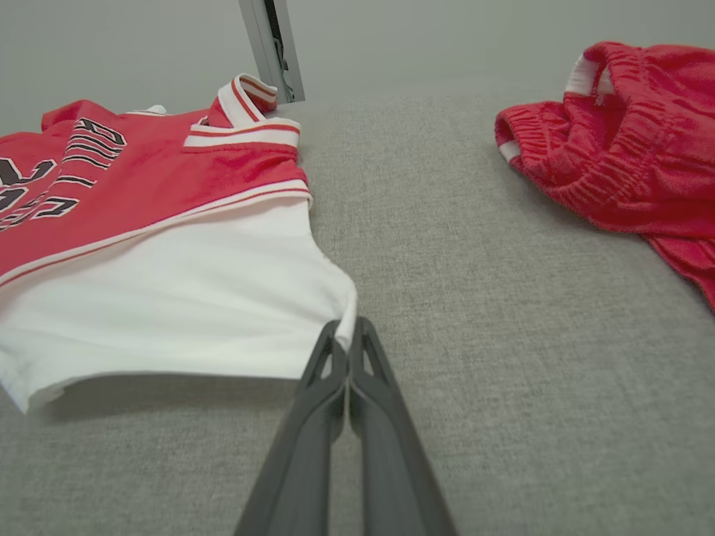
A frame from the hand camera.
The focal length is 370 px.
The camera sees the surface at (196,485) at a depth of 4.3 inches.
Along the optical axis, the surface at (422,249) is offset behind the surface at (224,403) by 1.9 inches.
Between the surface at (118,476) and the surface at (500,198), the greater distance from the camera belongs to the surface at (500,198).
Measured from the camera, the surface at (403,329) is 5.6 inches away.
